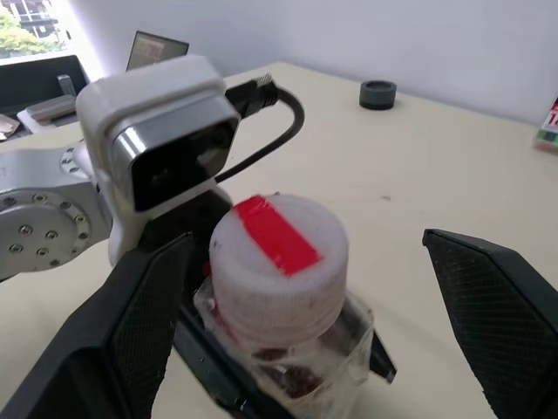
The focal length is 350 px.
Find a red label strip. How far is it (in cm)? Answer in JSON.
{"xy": [289, 250], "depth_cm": 10.0}
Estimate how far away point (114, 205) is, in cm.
13.2
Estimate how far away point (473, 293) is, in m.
0.080
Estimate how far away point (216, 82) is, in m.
0.120
